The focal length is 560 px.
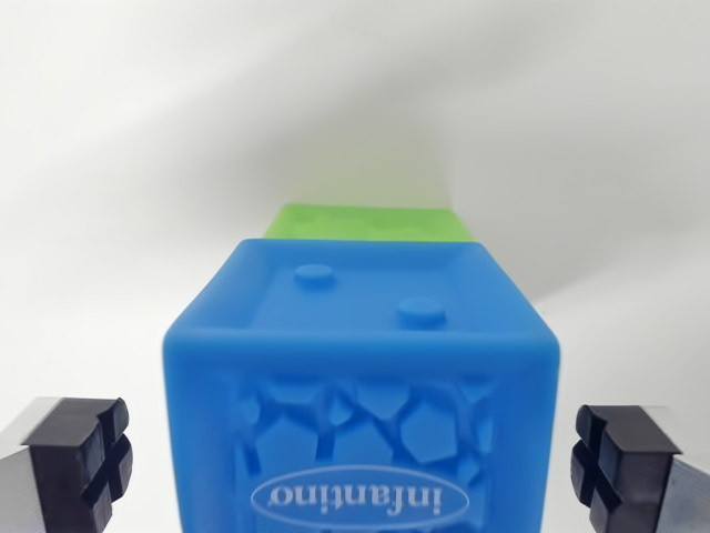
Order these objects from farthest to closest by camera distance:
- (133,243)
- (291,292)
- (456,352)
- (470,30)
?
(133,243) > (470,30) > (291,292) > (456,352)

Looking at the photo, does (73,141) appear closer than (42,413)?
No

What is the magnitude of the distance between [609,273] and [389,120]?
8.5cm

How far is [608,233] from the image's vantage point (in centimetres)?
17.6

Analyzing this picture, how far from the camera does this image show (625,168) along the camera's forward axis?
0.558 ft

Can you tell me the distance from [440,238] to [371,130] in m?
0.041

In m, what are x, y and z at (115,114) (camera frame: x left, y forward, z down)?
(0.073, 0.168, -0.045)

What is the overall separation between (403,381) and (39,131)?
149mm

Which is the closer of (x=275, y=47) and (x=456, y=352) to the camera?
(x=456, y=352)

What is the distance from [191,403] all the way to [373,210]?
0.107m

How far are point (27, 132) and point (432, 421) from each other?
156 mm

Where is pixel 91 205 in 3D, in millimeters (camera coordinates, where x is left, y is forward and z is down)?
(85, 176, -19)

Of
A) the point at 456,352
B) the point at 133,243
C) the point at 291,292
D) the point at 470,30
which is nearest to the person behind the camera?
the point at 456,352

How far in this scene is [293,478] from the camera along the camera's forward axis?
82 mm

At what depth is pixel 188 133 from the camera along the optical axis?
0.554 ft

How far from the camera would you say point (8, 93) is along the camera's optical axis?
16.6 cm

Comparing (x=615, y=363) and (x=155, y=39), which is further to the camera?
(x=615, y=363)

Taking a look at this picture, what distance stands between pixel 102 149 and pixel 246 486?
0.128 meters

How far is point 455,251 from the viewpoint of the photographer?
122 millimetres

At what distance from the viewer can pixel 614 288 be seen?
0.597 feet

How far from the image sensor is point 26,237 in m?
0.180

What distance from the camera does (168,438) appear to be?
202mm

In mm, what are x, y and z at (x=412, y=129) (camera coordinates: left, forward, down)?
(-14, 168, -41)
